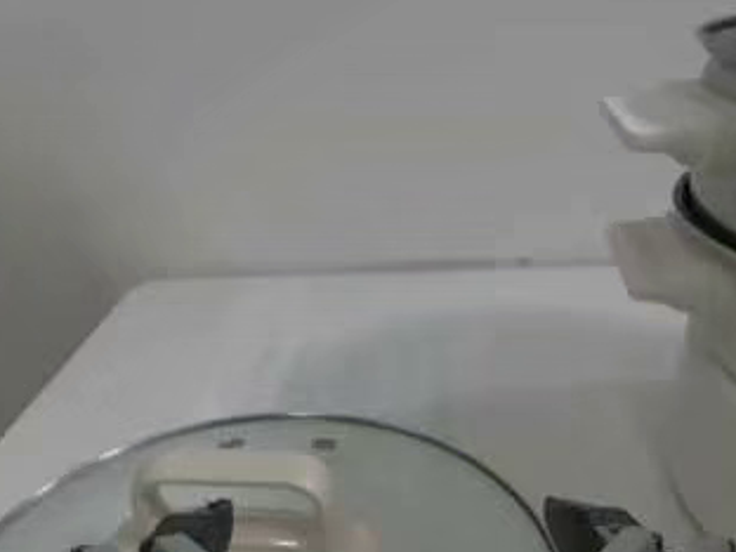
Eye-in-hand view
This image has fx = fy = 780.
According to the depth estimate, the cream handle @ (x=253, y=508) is 328 mm from the camera.
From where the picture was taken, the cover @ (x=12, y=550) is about 378 mm away.
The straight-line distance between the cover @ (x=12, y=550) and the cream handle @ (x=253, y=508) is 145 mm.
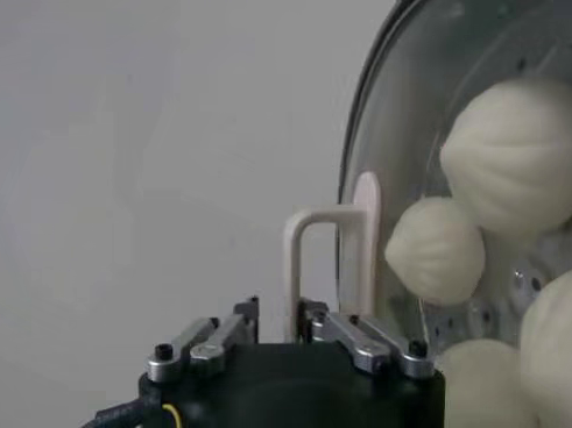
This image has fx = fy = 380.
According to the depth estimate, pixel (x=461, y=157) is 206 mm from the camera.
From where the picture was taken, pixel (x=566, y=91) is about 190 mm away.
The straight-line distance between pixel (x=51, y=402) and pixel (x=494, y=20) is 670 mm.
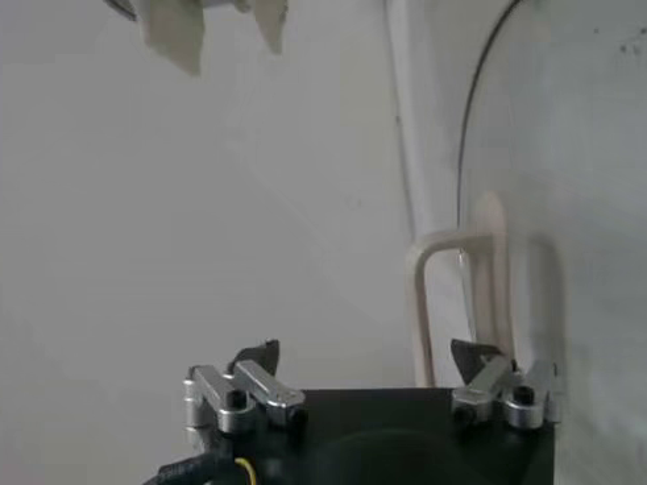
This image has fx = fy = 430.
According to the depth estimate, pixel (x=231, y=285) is 617 mm from the camera.
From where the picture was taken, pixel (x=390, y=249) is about 609 mm away.
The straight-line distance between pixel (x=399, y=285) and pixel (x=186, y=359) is 323 mm.
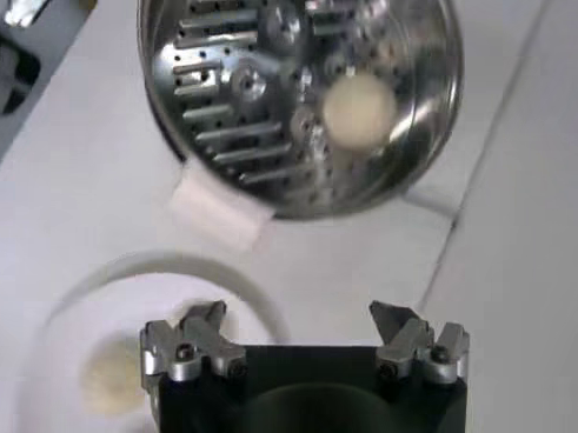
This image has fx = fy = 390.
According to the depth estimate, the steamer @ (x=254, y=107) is 384 mm from the camera.
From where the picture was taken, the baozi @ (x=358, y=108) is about 383 mm away.
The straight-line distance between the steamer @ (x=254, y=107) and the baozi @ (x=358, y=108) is 103 mm.
